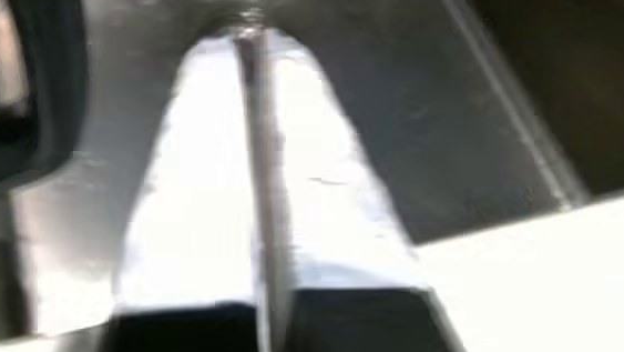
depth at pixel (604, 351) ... 388 mm.
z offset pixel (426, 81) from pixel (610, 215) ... 234 mm.
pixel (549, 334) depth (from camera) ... 385 mm.
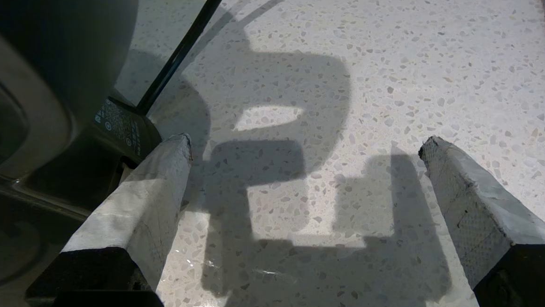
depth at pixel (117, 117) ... 138 mm.
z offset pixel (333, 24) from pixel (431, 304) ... 82 mm.
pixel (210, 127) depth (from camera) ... 190 mm.
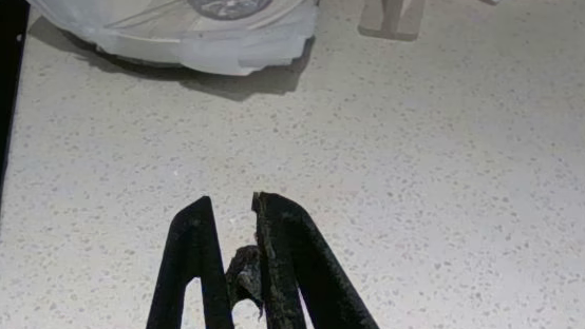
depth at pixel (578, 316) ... 359 mm.
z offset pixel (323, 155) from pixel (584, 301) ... 69 mm.
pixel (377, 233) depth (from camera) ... 391 mm.
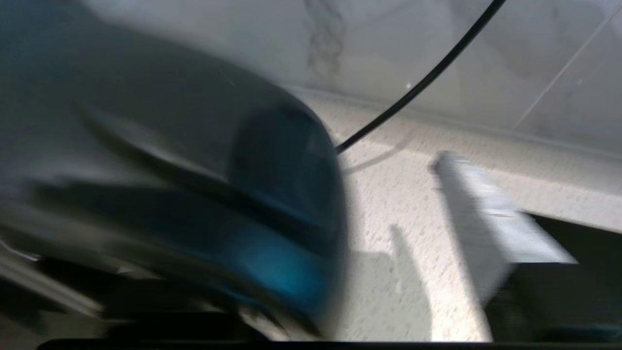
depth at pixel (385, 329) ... 267 mm.
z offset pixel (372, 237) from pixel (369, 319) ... 47 mm.
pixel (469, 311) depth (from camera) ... 277 mm.
